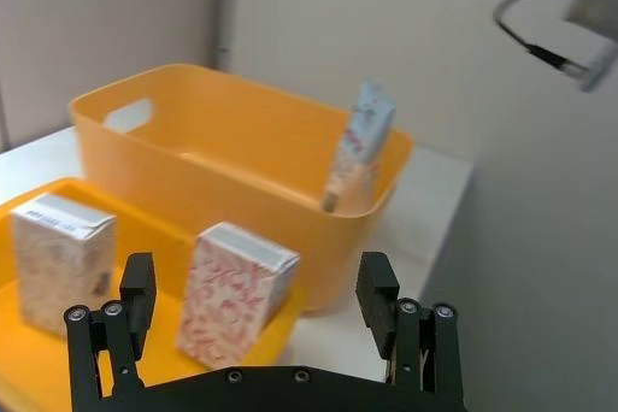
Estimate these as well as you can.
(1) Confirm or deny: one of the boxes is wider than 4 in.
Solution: nope
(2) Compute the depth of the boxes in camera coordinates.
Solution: From where the picture was taken, the boxes are about 12.2 in away.
